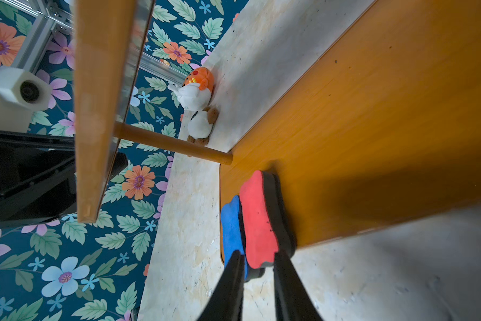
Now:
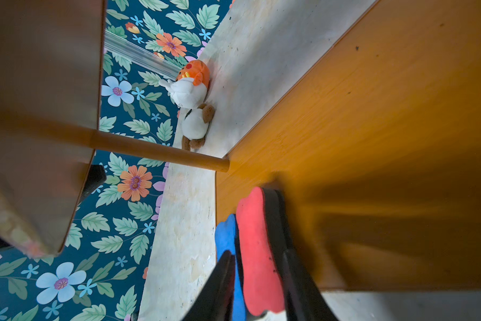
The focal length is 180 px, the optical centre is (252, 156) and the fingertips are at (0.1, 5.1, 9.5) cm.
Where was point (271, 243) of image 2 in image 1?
[269, 211]
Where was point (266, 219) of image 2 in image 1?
[265, 194]
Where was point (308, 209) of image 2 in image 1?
[297, 186]
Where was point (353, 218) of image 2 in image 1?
[329, 188]
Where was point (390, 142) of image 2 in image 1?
[356, 130]
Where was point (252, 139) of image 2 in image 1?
[253, 135]
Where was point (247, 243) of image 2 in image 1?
[249, 215]
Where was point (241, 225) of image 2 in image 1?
[244, 202]
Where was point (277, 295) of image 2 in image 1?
[273, 249]
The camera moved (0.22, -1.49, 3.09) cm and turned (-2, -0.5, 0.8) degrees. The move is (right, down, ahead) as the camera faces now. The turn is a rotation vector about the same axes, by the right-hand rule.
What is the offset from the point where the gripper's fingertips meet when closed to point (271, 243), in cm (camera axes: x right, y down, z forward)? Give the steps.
Match in image 1: (269, 211)
Lens distortion: small
Corrected for the turn = (269, 211) rotated by (2, 0.5, -0.8) degrees = (271, 204)
Shift in y = 204 - 243 = -39 px
Pixels from centre = 204 - 156 = 48 px
Depth = (focal length * move down - pixels from centre * move ahead) / shift = (180 * (-1.49) - 48 * 3.09) / (-39) = (-268.2 - 148.32) / (-39) = -416.52 / (-39) = 10.7 cm
Right of the camera ~ 1.1 cm
Down from the camera ~ 4.8 cm
Offset = (right, down, depth) - fingertips = (1.1, 4.8, 10.7) - (0.1, 5.1, 9.5) = (1.0, -0.3, 1.2) cm
Would closing now pinch that exact spot? maybe
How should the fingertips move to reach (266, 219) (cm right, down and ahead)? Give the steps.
Match in image 1: (265, 194)
Lens distortion: small
Corrected for the turn = (265, 194) rotated by (2, 0.5, -0.8) degrees = (267, 187)
Shift in y = 187 - 219 = -32 px
Pixels from centre = 187 - 156 = 31 px
Depth = (focal length * move down - pixels from centre * move ahead) / shift = (180 * (-1.49) - 31 * 3.09) / (-32) = (-268.2 - 95.79) / (-32) = -363.99 / (-32) = 11.4 cm
Right of the camera ~ 0.9 cm
Down from the camera ~ 3.7 cm
Offset = (right, down, depth) - fingertips = (0.9, 3.7, 11.4) - (0.1, 5.1, 9.5) = (0.8, -1.4, 1.9) cm
Would closing now pinch that exact spot? no
